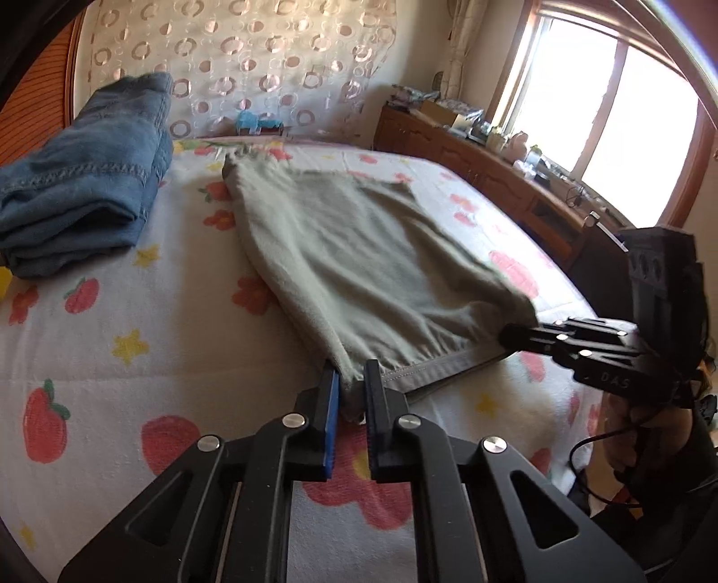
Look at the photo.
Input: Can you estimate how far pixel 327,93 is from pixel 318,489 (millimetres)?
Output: 2192 millimetres.
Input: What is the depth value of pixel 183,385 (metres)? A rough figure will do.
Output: 0.11 metres.
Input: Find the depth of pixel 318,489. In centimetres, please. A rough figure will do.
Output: 10 centimetres.
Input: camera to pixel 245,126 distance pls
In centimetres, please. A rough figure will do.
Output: 148 centimetres.
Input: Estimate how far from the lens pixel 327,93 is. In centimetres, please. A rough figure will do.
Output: 159 centimetres.
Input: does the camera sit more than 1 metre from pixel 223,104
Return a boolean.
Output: True
